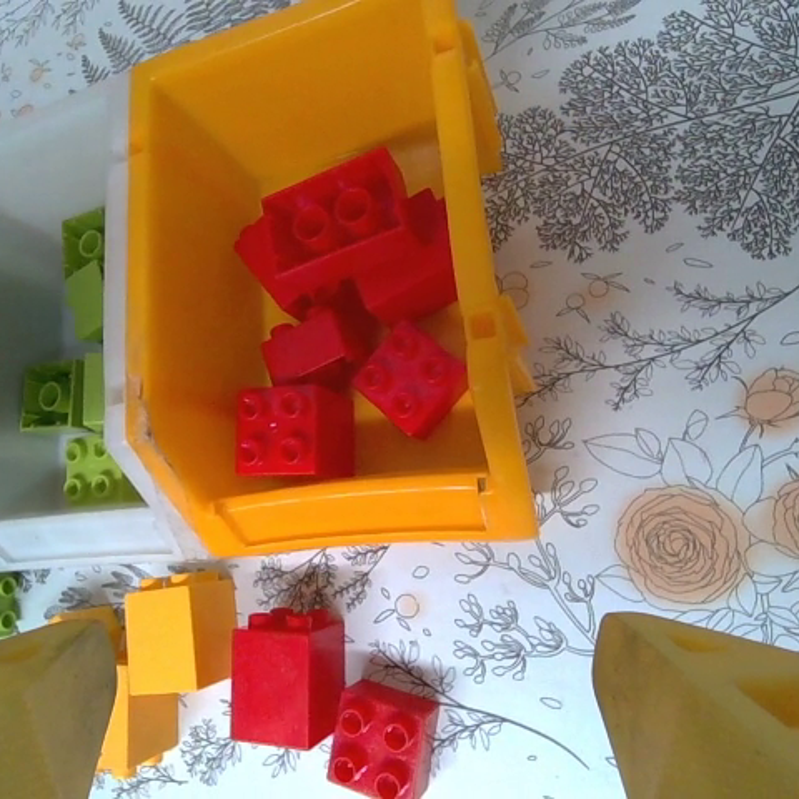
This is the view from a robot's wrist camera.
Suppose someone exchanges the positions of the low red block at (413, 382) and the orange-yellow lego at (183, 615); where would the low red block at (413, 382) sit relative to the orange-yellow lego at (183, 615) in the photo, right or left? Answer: left
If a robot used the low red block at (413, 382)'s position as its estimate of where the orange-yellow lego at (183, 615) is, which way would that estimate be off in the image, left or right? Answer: right
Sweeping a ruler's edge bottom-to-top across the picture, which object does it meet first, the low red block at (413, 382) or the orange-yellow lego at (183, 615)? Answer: the orange-yellow lego
